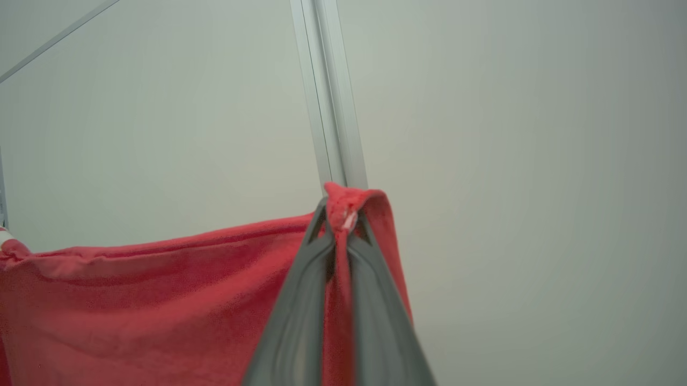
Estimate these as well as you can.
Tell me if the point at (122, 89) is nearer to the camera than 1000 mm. yes
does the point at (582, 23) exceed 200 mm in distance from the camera yes
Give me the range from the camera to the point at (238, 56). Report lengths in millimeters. The point at (238, 56) sits about 487 mm away.
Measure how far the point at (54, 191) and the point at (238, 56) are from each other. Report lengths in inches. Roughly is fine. I'd say 24 in.
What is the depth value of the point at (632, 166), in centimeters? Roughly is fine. That's 30 cm.
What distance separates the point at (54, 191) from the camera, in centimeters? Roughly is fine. The point at (54, 191) sits about 64 cm away.
